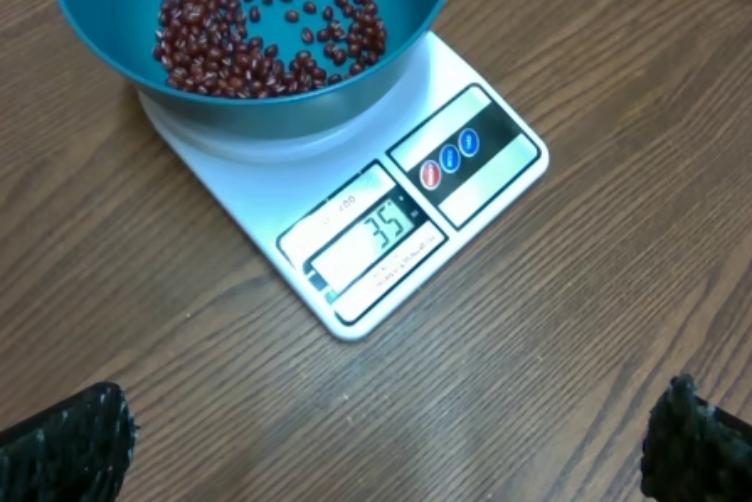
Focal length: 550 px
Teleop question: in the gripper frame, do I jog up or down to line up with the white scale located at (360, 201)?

Down.

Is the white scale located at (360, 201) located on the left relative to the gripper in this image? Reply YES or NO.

YES.

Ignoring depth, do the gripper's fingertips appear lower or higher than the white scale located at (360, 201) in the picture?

Lower.

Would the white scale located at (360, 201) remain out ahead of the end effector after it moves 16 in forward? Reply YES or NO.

NO.

